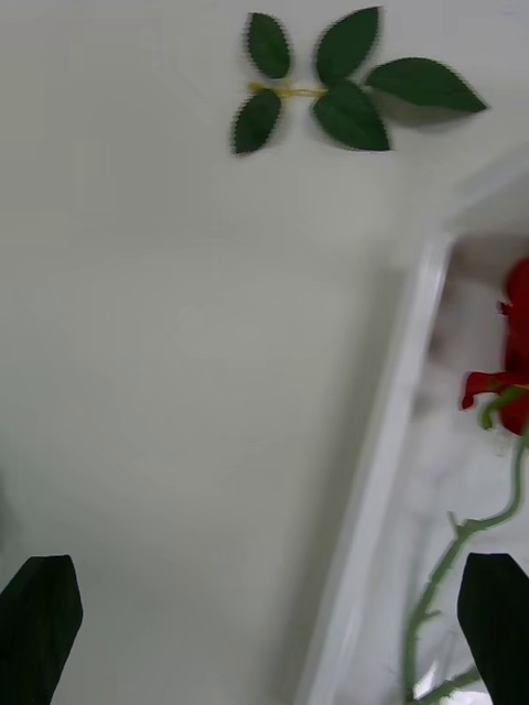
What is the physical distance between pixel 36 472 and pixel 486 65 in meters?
0.400

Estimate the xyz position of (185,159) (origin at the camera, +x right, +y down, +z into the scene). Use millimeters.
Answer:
(-51, -135, 298)

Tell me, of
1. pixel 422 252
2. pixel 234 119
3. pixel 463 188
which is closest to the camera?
pixel 422 252

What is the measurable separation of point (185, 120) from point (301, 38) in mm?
94

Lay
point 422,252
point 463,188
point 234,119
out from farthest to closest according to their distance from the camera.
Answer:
point 234,119 → point 463,188 → point 422,252

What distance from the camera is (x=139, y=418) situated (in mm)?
294

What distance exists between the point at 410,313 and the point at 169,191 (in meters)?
0.183

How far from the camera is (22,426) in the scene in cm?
31.0

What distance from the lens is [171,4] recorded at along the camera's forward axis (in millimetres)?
306

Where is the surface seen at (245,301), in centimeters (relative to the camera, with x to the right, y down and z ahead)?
(-0.9, -3.5, 28.5)

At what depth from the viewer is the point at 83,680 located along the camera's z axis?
11.46 inches

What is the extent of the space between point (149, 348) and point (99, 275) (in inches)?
2.54

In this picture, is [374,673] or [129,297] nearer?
[374,673]

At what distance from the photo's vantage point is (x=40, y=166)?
31.9 centimetres

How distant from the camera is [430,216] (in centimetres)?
26.6

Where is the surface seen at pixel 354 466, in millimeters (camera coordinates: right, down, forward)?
(59, 69, 267)

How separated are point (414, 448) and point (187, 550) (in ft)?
0.521

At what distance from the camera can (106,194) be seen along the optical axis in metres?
0.308

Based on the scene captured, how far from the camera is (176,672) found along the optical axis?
28.0 cm

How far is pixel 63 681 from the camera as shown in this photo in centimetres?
29.4

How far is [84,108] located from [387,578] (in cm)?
37.7

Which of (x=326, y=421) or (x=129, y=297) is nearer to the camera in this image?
(x=326, y=421)

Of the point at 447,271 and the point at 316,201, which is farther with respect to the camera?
the point at 316,201
